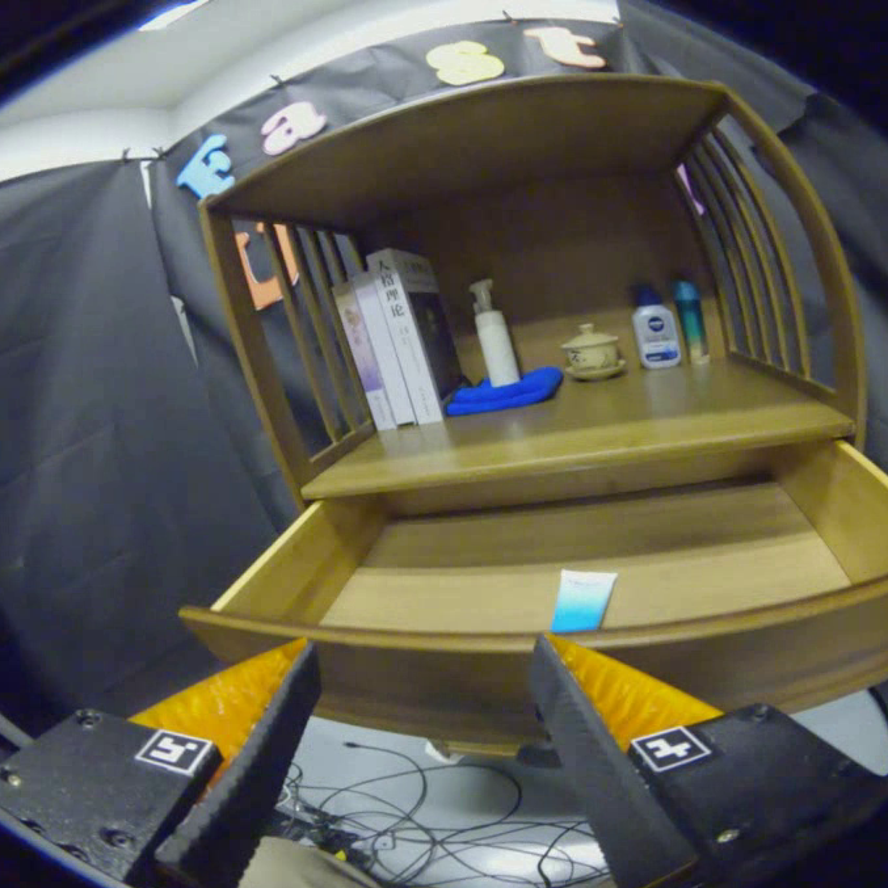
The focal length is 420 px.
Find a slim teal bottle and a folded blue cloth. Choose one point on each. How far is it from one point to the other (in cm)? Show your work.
Slim teal bottle: at (691, 322), depth ≈ 48.0 cm
Folded blue cloth: at (504, 391), depth ≈ 52.0 cm
Offset across the image ≈ 31.1 cm
Depth offset = 52.0 - 48.0 = 4.0 cm
Total distance = √(offset across the image² + depth offset²) = √(31.1² + 4.0²) = 31.4 cm
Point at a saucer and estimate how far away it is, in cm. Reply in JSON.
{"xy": [593, 352], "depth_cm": 51.1}
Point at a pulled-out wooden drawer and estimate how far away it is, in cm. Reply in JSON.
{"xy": [471, 666], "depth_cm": 15.9}
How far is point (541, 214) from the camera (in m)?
0.489
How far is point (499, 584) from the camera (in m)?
0.369
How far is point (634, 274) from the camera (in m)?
0.492
